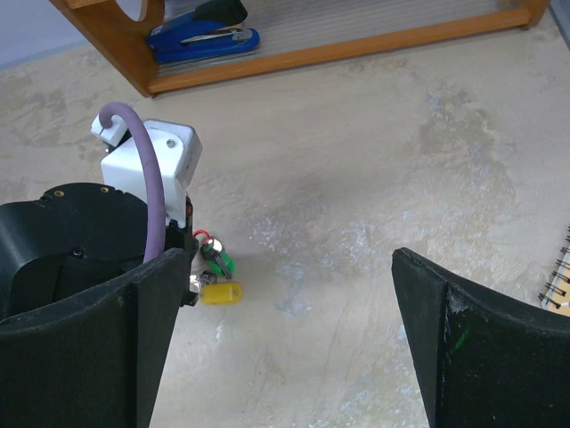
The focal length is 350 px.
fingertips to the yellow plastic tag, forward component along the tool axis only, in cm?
9.2
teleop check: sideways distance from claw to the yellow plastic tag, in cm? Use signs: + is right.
-7.2
